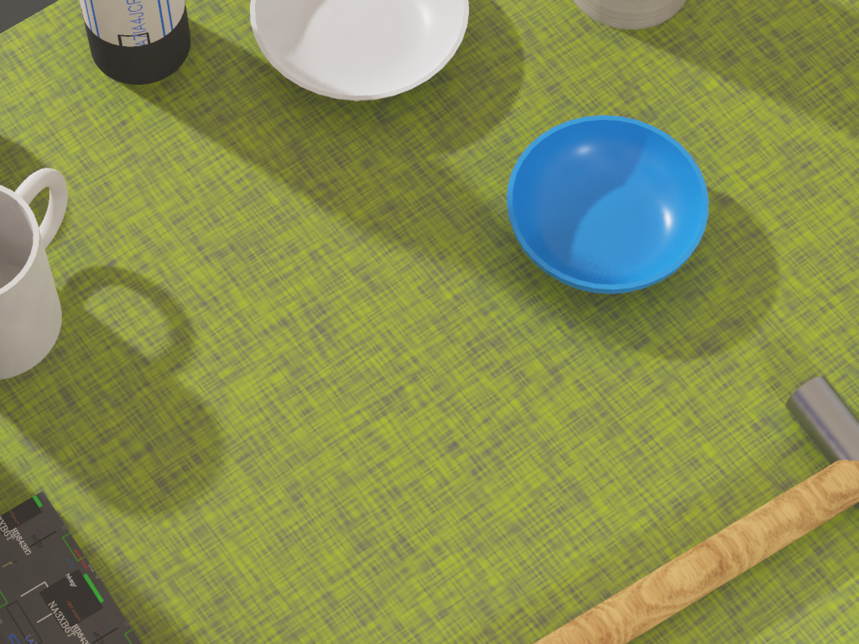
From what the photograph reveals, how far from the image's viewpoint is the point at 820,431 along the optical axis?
1.257 metres

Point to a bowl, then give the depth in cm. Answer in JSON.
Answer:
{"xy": [607, 204], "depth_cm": 134.2}

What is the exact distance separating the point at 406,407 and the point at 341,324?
63 millimetres

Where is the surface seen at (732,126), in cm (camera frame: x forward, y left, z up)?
(137.2, -17.8, 11.5)

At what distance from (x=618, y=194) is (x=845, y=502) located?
228 mm

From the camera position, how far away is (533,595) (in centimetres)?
123.6

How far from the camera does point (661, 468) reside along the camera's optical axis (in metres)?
1.270

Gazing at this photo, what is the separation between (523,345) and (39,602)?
0.984 feet

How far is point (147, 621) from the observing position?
4.028ft

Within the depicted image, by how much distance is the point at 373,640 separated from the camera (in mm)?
1224

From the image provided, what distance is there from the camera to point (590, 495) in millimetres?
1262

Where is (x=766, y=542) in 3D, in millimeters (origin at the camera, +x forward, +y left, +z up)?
(1226, -176, -115)

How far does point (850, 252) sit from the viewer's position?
1.333 metres

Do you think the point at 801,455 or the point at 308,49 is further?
the point at 308,49

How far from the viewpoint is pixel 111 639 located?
3.964 ft

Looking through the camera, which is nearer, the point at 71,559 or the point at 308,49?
the point at 71,559

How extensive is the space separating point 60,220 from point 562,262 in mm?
282
